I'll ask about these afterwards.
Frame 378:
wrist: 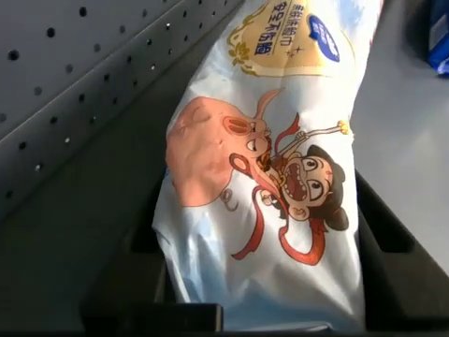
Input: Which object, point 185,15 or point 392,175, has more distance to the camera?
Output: point 185,15
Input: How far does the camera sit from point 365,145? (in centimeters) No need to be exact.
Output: 24cm
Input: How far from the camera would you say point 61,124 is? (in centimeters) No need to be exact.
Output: 22cm
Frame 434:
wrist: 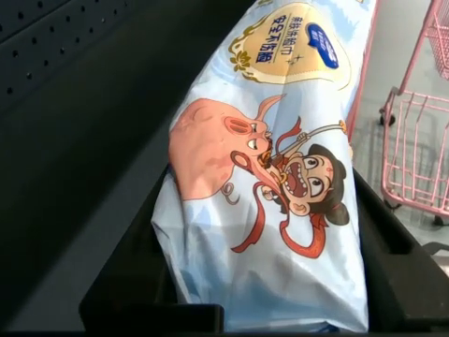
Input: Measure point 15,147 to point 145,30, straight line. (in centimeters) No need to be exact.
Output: 22cm
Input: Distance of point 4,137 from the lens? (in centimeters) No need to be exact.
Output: 29cm
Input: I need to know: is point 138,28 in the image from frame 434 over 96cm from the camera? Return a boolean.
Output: false
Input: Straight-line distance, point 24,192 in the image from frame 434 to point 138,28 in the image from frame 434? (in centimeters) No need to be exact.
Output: 26cm
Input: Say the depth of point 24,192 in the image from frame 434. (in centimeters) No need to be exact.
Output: 26cm
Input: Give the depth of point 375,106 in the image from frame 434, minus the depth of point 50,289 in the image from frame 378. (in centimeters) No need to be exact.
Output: 150cm
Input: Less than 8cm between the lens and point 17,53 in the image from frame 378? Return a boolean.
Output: false
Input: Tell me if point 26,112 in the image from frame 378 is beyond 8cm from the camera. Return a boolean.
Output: true
